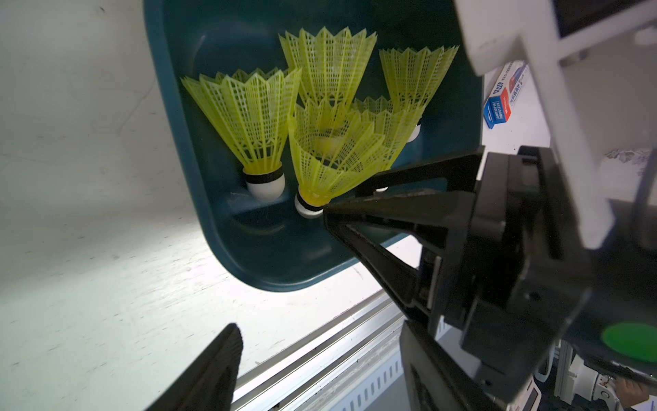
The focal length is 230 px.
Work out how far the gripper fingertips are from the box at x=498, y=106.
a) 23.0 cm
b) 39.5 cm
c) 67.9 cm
b)
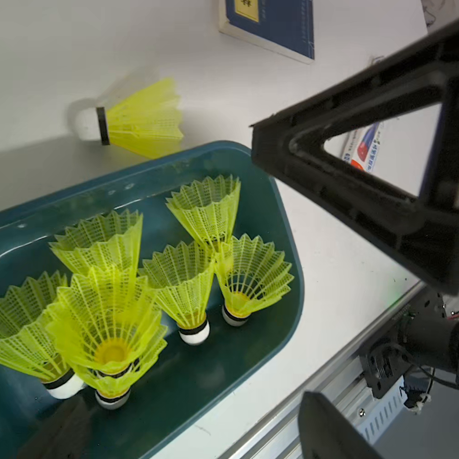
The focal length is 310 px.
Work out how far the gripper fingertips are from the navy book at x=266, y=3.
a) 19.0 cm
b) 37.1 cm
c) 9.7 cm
b)
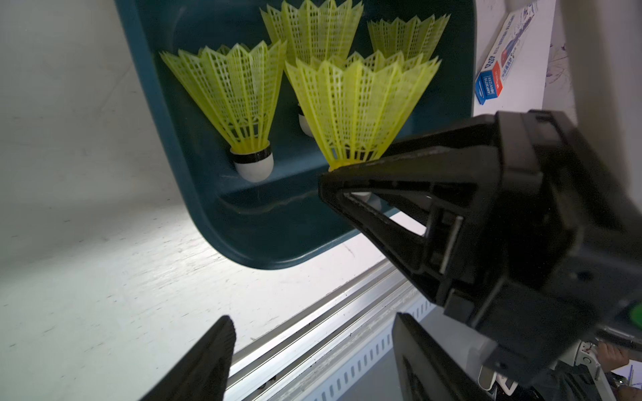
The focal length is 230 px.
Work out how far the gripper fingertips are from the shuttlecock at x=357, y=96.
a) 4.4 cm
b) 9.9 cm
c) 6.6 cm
b)
